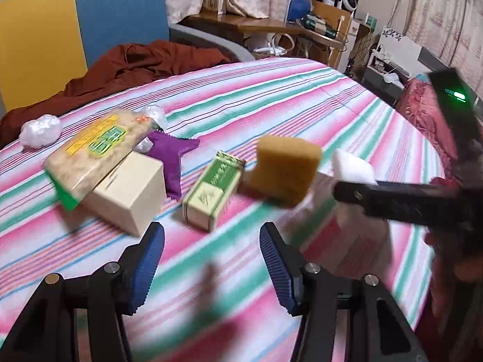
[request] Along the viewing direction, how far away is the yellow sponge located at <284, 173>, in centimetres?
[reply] It's about 18.0cm away.
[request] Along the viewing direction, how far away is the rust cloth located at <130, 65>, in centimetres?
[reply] It's about 45.9cm away.
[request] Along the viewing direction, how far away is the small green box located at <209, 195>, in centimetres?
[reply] It's about 17.6cm away.
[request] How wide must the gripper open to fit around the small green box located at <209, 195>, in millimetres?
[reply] It's about 32mm across.
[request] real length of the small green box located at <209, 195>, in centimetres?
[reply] around 7.5cm
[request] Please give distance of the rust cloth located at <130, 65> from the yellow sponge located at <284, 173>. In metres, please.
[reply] I get 0.466m.
